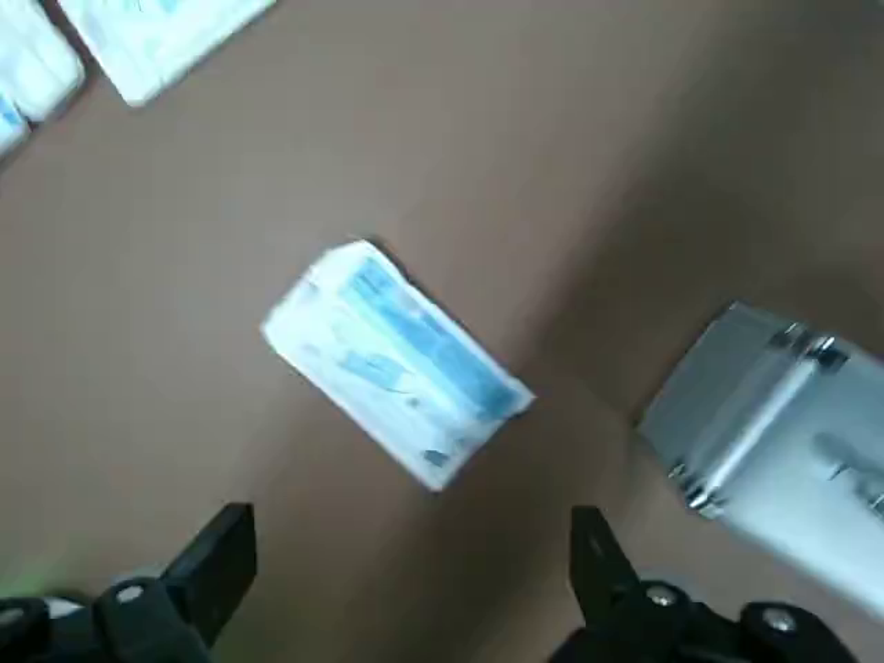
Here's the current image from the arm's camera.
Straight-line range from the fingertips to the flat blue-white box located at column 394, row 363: 36 cm.
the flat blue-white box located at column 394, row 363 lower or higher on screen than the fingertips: Higher.
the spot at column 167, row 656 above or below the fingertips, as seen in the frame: Below.
